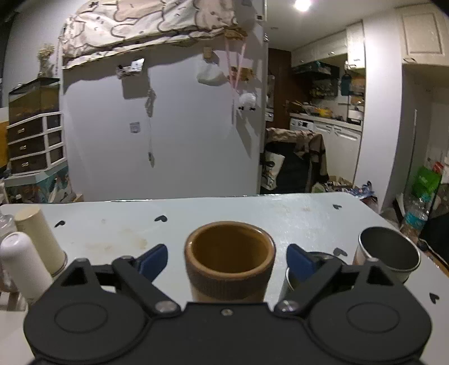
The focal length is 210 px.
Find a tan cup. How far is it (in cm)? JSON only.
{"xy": [229, 257], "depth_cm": 19.4}
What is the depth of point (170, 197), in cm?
112.8
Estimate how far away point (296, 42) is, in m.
2.196
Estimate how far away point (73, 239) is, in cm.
32.4
